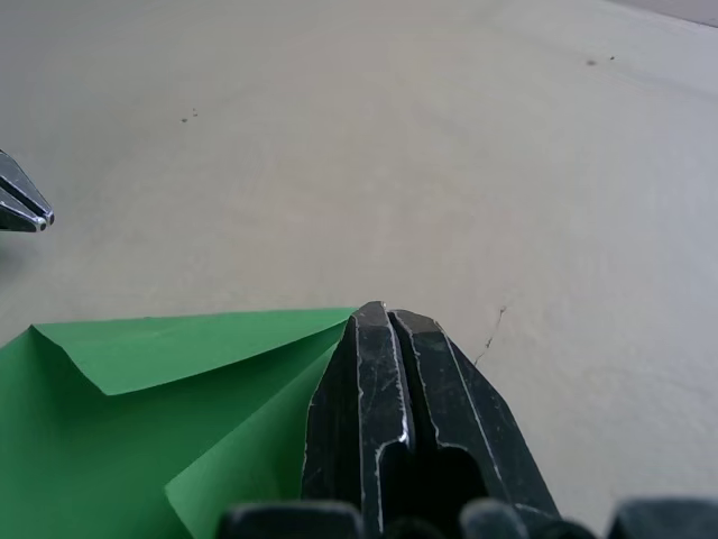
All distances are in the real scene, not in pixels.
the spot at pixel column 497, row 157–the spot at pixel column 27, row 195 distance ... 155 mm.
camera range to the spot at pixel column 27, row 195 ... 131 mm.
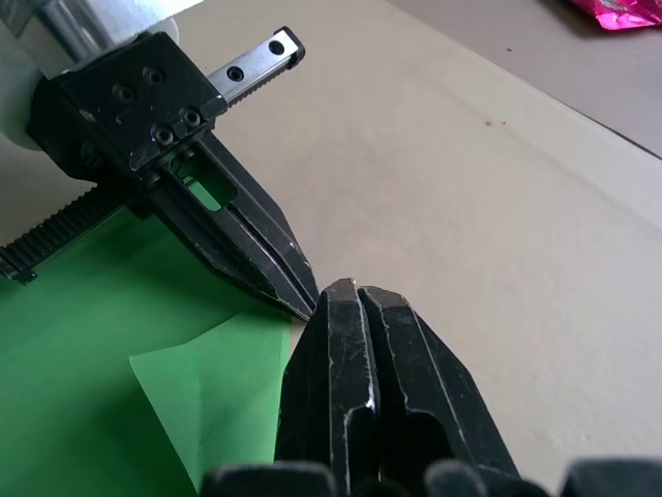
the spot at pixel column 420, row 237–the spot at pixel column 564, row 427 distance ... 88 mm.
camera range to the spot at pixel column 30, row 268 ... 134 mm.
